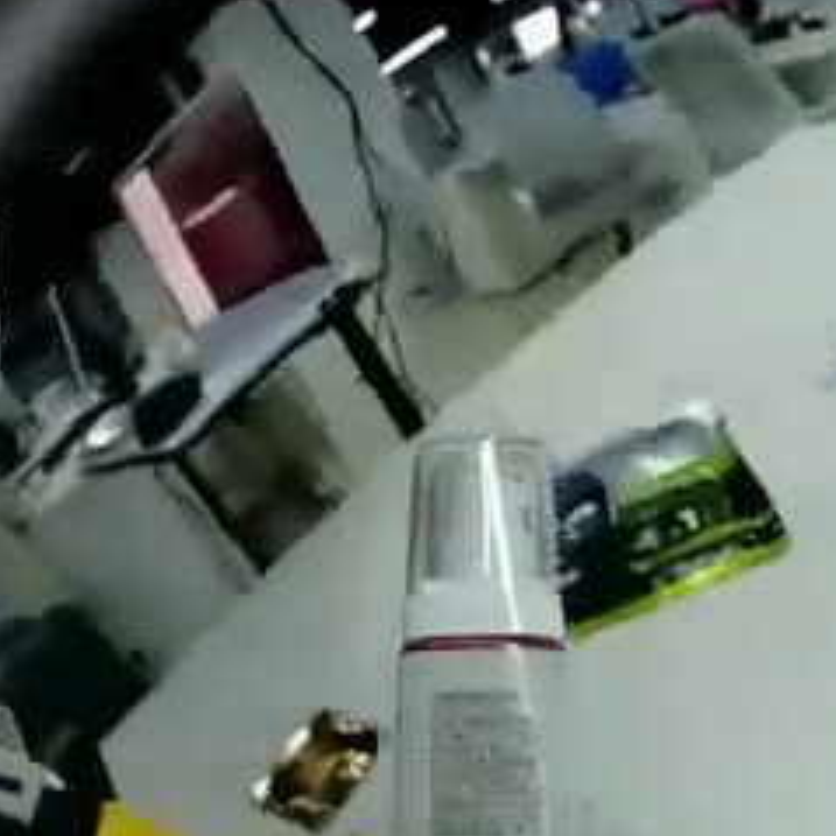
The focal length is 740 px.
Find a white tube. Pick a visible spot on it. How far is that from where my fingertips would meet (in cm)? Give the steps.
Where the fingertips would meet: at (540, 821), depth ≈ 12.8 cm
White tube: at (484, 813), depth ≈ 10.0 cm
Forward = object depth - fingertip depth = 10.0 - 12.8 = -2.8 cm
Right of the fingertips ≈ -1.1 cm
Down from the fingertips ≈ -1.4 cm
Total distance = √(forward² + right² + down²) = √((-2.8)² + (-1.1)² + (-1.4)²) = 3.3 cm
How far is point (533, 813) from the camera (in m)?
0.099
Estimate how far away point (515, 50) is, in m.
4.445
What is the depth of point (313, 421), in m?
1.996
